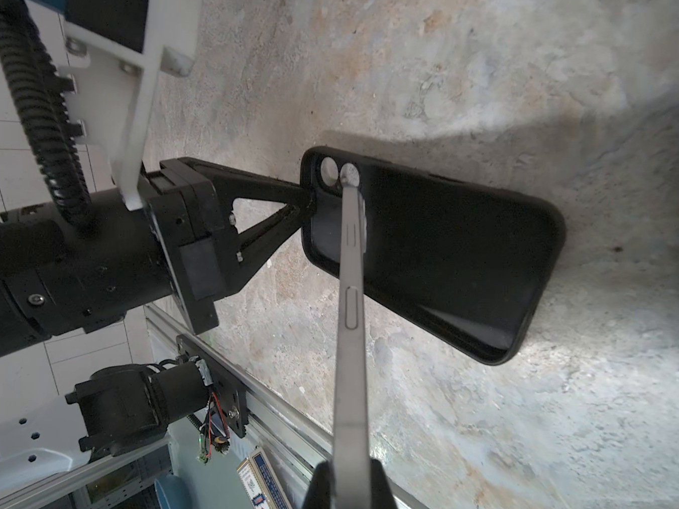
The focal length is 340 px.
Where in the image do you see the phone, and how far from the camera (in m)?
[353, 298], 0.102 m

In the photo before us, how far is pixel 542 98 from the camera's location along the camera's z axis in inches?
5.37

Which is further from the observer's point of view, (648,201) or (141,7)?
(141,7)

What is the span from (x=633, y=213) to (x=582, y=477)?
0.107m

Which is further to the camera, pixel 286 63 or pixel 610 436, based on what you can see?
pixel 286 63

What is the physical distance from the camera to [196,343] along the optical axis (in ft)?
1.582

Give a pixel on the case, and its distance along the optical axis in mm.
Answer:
[449,256], 167 mm

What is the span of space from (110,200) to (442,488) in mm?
235

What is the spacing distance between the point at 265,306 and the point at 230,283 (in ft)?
0.498

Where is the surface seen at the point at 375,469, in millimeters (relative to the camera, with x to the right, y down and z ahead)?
(9, 52, 82)

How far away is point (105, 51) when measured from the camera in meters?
0.136

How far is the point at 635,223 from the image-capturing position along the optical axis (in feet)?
0.392

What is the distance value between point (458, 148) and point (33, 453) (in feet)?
1.417

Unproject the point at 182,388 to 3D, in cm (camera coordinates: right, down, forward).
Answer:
(-19.6, 15.8, 41.0)

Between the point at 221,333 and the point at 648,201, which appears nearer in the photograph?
the point at 648,201

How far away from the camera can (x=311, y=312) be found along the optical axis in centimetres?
26.8

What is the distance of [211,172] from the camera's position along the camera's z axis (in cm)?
17.8

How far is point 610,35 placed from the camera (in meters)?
0.120

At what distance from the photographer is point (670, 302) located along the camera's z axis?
4.50 inches
